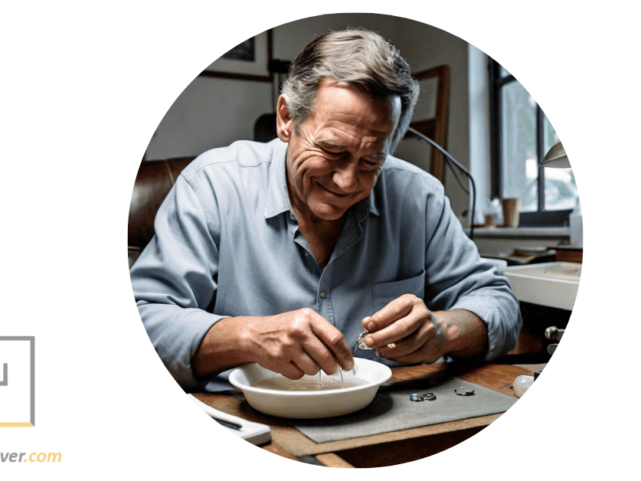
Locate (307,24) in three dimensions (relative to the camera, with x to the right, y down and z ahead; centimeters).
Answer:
(-2, -35, 94)

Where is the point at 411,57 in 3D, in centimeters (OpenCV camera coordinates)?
(16, -31, 98)

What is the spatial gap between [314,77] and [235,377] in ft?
1.40

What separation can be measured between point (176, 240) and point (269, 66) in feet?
1.98

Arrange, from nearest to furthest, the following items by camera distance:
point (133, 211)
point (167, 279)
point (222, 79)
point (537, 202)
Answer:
point (167, 279), point (133, 211), point (222, 79), point (537, 202)

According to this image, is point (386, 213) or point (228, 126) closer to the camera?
point (386, 213)

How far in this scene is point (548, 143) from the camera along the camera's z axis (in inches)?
67.1

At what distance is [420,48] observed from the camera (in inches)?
40.4

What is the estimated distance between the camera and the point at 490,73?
1.66 meters

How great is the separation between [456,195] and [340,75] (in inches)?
33.7

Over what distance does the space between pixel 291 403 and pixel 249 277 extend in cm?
29

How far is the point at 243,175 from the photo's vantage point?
3.11ft

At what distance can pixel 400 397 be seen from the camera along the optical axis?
2.48 feet

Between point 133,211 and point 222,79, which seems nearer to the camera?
point 133,211

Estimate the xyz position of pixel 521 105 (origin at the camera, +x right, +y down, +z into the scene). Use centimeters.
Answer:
(65, -43, 182)

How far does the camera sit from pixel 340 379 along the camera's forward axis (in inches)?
31.2

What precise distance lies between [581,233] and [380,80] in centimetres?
92

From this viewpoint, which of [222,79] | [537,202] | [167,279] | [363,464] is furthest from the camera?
[537,202]

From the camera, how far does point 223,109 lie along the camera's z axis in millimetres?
1430

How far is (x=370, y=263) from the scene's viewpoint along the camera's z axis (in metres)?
0.94

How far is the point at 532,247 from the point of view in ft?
5.63

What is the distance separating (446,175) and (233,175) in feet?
2.59

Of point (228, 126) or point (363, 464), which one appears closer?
point (363, 464)
